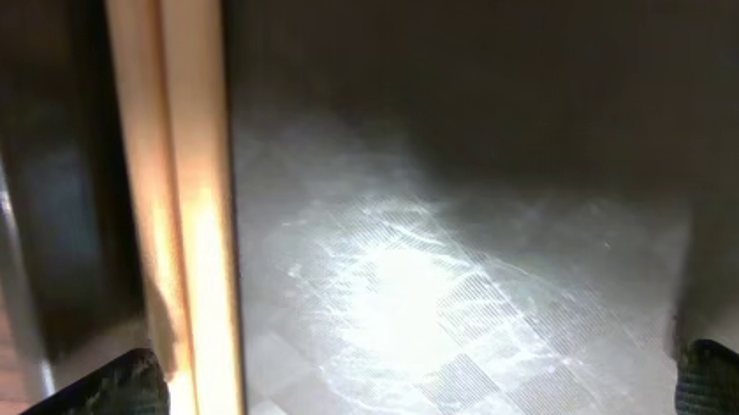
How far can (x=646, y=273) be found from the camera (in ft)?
0.299

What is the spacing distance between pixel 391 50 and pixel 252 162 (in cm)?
2.8

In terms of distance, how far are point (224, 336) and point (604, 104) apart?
0.073 m

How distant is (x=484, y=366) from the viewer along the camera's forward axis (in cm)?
10.4

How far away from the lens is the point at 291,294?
0.333ft

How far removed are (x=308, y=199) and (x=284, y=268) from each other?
1.4 centimetres

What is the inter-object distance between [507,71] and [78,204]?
2.77 inches

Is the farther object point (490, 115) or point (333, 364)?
point (333, 364)

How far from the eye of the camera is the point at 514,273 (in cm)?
9.4

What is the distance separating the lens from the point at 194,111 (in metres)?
0.084

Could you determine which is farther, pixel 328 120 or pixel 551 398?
pixel 551 398

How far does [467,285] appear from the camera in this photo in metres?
0.096

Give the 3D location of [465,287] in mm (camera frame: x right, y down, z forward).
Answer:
(16, 13, 96)

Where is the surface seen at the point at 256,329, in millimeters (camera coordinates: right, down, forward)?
(-20, 22, 106)

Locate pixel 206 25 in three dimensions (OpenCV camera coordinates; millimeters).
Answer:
(-22, -25, 79)

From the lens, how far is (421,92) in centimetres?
8.1

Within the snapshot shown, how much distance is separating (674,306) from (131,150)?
0.091 metres

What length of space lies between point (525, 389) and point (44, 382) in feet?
0.288

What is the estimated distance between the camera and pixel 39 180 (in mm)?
92

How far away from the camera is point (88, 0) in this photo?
0.268ft
